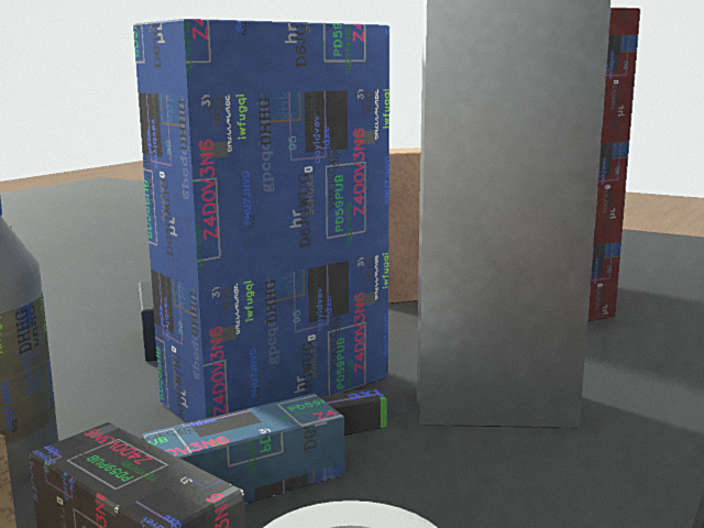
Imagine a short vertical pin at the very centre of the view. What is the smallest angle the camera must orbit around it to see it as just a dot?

roughly 75 deg

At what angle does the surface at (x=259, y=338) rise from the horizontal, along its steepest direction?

roughly 90 deg

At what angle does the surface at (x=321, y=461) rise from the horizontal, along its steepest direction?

roughly 90 deg

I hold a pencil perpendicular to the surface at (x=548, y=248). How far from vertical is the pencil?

roughly 90 deg

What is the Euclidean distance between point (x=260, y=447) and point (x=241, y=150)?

roughly 11 cm

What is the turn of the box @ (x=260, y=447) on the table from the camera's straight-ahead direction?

roughly 61 deg

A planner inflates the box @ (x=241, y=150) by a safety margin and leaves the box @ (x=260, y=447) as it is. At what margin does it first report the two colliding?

roughly 3 cm

